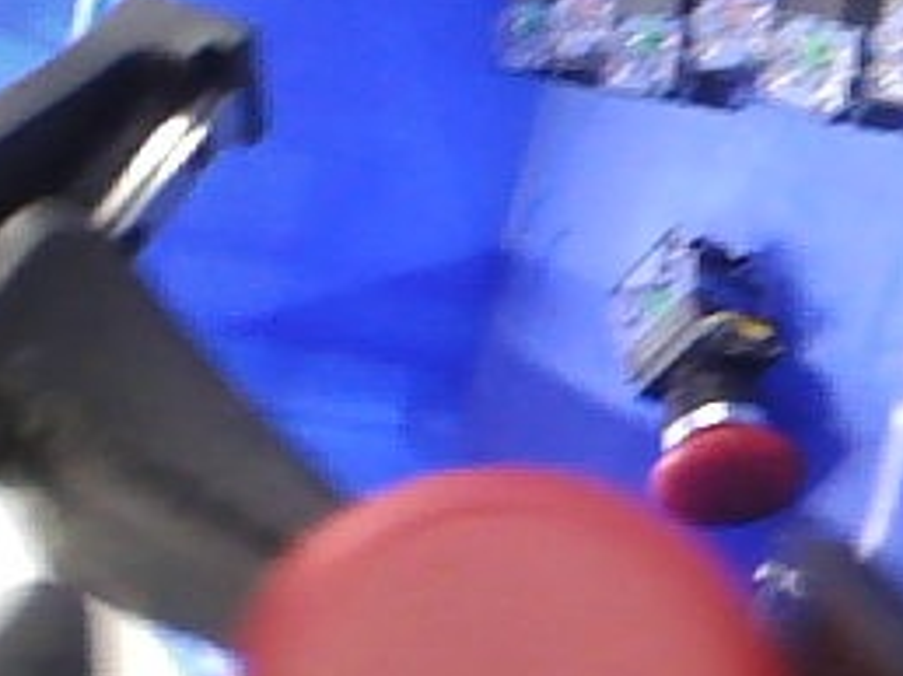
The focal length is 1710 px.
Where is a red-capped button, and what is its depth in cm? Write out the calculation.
Position in the image: (733, 474)
Endpoints: (652, 472), (806, 472)
Apparent size = 806 - 652 = 154 px
True size ~ 3.9 cm
Distance from the camera = focal length * true size / apparent size = 1710 * 3.9 / 154 = 43.3 cm
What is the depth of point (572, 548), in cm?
10.7
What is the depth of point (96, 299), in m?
0.167
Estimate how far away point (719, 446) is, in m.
0.443
